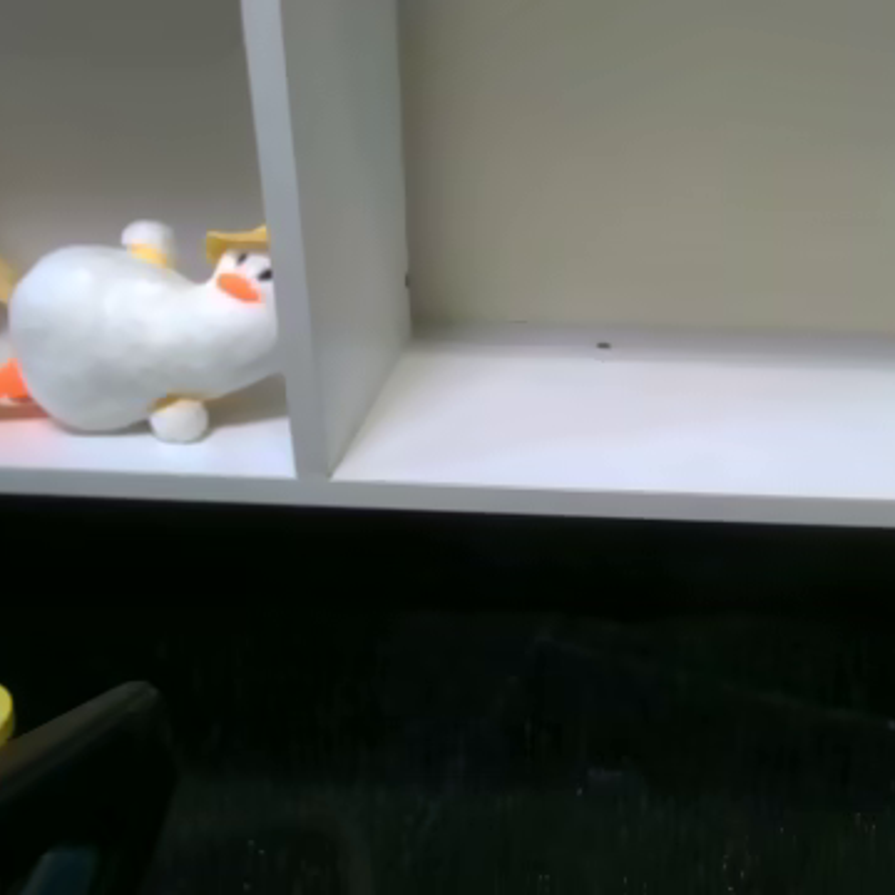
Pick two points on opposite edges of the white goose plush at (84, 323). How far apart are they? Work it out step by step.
Physical size ≈ 7.4 cm
Endpoints: (80, 427), (87, 246)
Size in the image = √((87 - 80)² + (427 - 246)²) = 181 px
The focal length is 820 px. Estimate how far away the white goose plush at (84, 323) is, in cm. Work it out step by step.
Depth = focal length · physical size / size in the image = 820 · 7.4 / 181 = 33.5 cm
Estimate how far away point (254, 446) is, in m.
0.336
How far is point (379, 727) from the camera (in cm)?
32.6
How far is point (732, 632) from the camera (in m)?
0.384
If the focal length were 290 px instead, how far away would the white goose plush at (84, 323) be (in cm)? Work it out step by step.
Depth = focal length · physical size / size in the image = 290 · 7.4 / 181 = 11.9 cm
